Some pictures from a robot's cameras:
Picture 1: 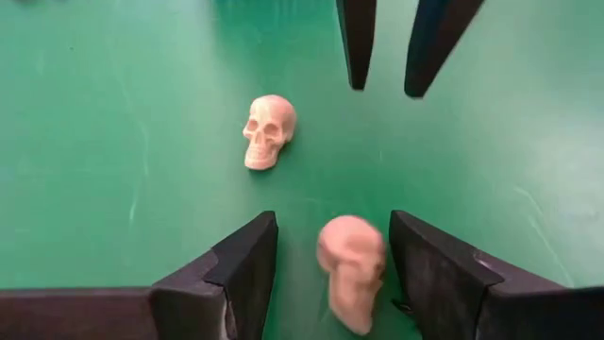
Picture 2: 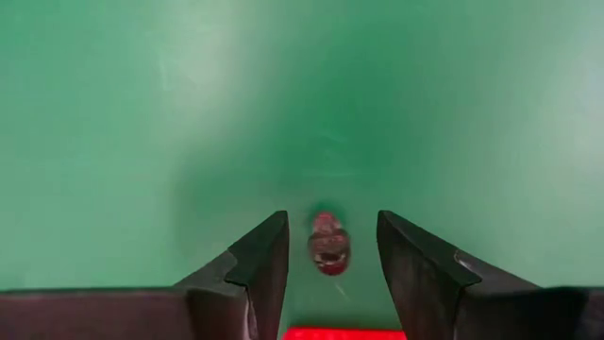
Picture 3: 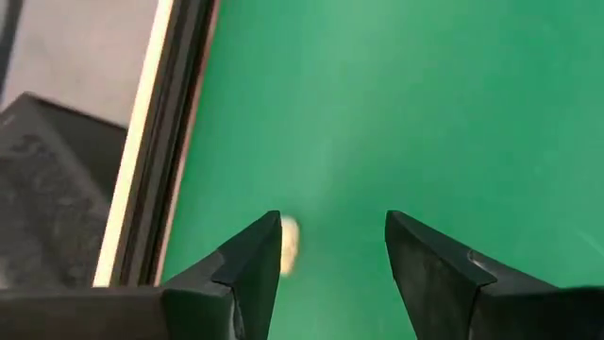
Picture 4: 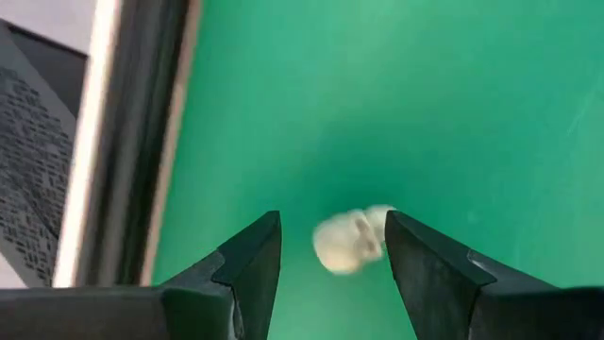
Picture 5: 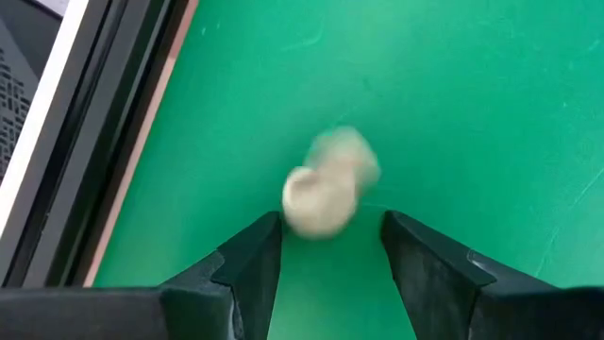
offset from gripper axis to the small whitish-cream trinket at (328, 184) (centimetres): left 0.2 and up 1.7
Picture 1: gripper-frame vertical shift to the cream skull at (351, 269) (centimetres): down 0.7
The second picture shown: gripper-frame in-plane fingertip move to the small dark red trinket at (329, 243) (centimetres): left 0.1 and down 0.8
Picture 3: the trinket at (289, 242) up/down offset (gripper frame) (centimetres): down 5.0
